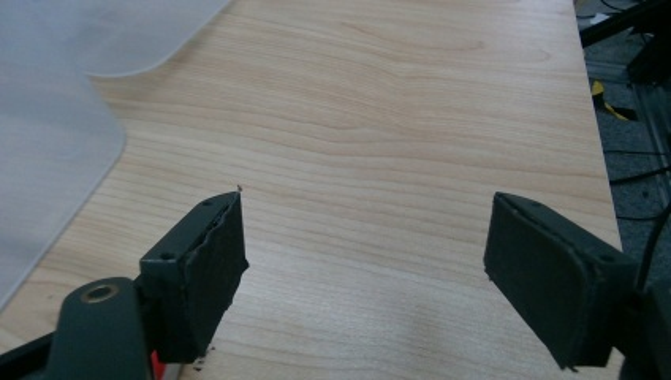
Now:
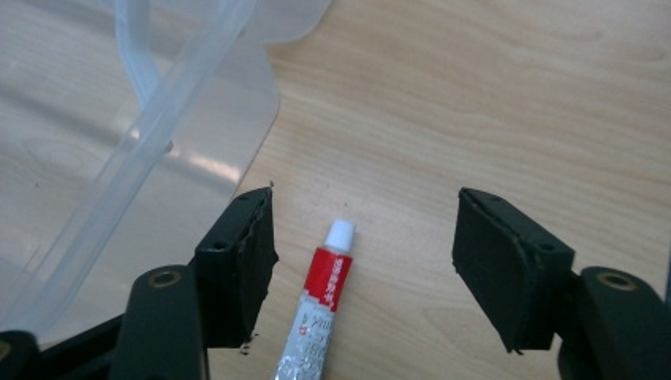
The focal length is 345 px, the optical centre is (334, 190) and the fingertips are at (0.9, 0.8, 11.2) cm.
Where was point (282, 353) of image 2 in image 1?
out of view
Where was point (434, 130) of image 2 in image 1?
[312, 152]
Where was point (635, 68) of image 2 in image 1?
[525, 69]
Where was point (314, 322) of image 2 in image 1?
out of view
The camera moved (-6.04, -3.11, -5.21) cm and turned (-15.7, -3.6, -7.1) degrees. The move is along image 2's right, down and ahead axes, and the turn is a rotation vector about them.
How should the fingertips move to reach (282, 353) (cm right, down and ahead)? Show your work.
Same point in image 1: out of view, so can't triangulate
Depth by eye ≈ 17.8 cm
Right of the camera = (x - centre x) × depth / focal length = (282 - 334) × 17.8 / 345 = -2.7 cm
Down from the camera = (y - centre y) × depth / focal length = (353 - 190) × 17.8 / 345 = 8.4 cm
From the fingertips = (right, down, depth) - fingertips = (-2.7, 8.4, 17.8) - (0.9, 0.8, 11.2) = (-3.6, 7.6, 6.6) cm
Between the fingers? no
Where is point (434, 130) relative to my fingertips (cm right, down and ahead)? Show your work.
Same point in image 1: (312, 152)
Lens distortion: small
Without the rotation = (312, 152) rotated by (15.7, 3.6, 7.1) degrees = (344, 50)
Shift in x = 344 - 434 = -90 px
Pixels from centre = 344 - 334 = 10 px
Depth = (focal length × move right - pixels from centre × move ahead) / shift = (345 × (-6.04) - 10 × (-5.21)) / (-90) = (-2083.8 - (-52.1)) / (-90) = -2031.7 / (-90) = 22.6 cm
Right of the camera = (x - centre x) × depth / focal length = (434 - 334) × 22.6 / 345 = 6.6 cm
Down from the camera = (y - centre y) × depth / focal length = (130 - 190) × 22.6 / 345 = -3.9 cm
From the fingertips = (right, down, depth) - fingertips = (6.6, -3.9, 22.6) - (0.9, 0.8, 11.2) = (5.7, -4.7, 11.4) cm
Between the fingers? no
